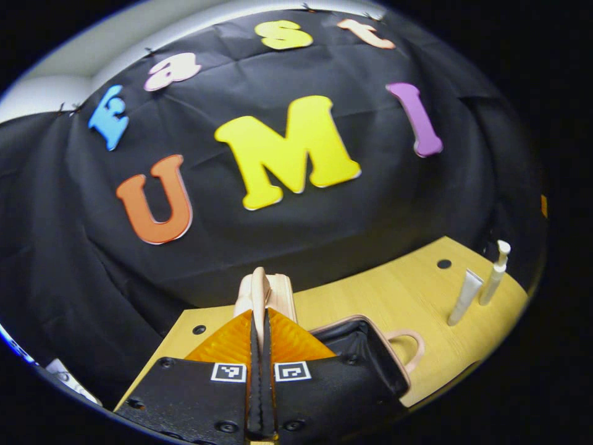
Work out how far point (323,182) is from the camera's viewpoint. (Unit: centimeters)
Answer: 50.5cm.
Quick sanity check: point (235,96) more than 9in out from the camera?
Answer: Yes.
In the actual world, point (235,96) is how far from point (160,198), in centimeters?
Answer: 42.7cm.
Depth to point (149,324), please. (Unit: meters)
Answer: 0.554m.
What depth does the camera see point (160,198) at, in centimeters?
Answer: 49.8cm.
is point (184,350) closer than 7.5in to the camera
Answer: No.
